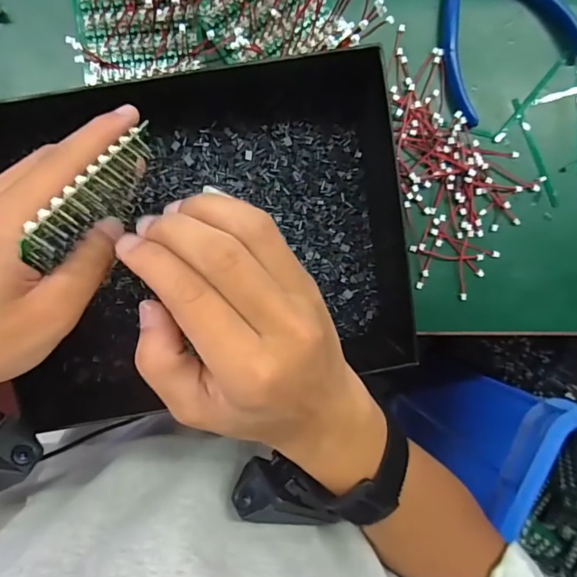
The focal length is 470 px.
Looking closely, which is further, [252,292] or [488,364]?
[488,364]

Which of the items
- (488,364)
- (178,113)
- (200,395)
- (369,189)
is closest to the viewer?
(200,395)

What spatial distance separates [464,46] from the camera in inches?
13.56

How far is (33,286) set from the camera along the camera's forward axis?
7.48 inches

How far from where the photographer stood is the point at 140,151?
0.710 feet

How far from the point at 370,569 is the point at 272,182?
24.4 centimetres

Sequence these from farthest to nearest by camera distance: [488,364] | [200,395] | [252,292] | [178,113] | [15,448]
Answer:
[488,364] > [178,113] > [15,448] > [200,395] > [252,292]

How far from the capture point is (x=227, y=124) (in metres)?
0.29

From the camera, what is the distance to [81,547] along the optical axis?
225 mm

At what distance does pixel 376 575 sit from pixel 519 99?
1.137 ft

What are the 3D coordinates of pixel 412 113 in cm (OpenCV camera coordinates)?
(9.0, -12.9, 34.7)

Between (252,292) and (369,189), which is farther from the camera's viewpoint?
(369,189)

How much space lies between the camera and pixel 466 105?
13.62 inches

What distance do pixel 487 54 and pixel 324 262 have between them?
202 millimetres

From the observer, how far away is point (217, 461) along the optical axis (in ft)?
1.02

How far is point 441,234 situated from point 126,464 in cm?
27.8

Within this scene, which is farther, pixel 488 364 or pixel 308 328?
pixel 488 364

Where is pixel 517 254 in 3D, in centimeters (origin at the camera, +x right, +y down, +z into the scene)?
(17.6, -2.6, 37.0)

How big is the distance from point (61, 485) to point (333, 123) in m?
0.29

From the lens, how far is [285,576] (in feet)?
0.79

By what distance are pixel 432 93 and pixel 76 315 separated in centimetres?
29.4

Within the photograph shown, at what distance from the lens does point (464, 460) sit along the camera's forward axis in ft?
1.78

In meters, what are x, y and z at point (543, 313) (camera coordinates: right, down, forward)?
(0.204, 0.019, 0.388)
